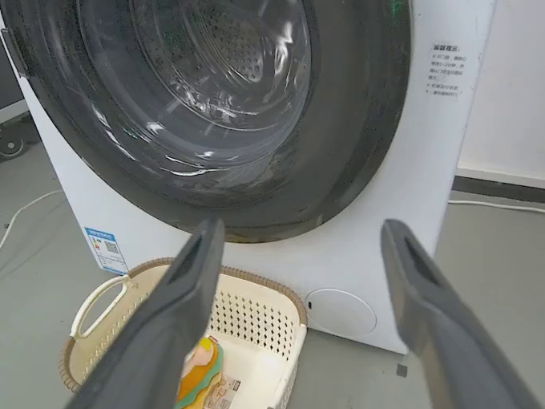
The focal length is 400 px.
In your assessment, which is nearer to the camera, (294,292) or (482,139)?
(294,292)

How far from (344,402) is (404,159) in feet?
1.28

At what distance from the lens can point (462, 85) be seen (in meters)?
0.35

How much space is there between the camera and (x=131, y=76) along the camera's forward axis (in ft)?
1.81

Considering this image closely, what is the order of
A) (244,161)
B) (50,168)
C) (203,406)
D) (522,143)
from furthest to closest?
(50,168) → (522,143) → (203,406) → (244,161)

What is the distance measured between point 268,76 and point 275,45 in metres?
0.04

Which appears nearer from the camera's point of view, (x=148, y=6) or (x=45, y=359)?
(x=148, y=6)

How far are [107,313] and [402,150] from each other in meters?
0.47

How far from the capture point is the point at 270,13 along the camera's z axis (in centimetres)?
42.2

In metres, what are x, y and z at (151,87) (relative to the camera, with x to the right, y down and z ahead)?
(-0.167, -0.163, 0.558)

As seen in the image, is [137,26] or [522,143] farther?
[522,143]

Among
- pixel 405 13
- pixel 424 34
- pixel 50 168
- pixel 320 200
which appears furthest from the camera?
pixel 50 168

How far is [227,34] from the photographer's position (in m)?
0.47

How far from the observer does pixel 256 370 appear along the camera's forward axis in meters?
0.64

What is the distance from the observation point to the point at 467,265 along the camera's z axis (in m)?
0.80

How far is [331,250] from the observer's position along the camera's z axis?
535mm

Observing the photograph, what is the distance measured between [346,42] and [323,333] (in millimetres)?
509

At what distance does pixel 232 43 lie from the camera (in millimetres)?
475

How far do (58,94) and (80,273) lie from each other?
46.1 centimetres

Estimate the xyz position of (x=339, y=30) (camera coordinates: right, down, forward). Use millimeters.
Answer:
(58, -151, 340)

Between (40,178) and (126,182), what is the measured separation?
2.695 ft

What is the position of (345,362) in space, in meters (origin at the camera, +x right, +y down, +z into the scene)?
(0.121, 0.260, 0.644)

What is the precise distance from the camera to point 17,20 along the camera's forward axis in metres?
0.48
